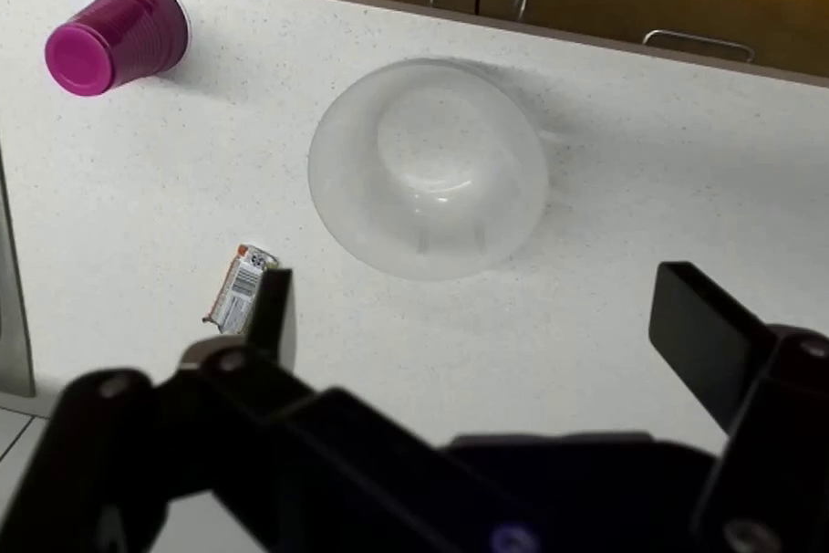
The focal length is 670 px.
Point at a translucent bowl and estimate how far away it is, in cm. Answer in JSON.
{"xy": [430, 177], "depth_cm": 64.6}
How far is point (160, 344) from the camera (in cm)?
82.0
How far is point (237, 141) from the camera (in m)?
0.67
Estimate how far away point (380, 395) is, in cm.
79.4
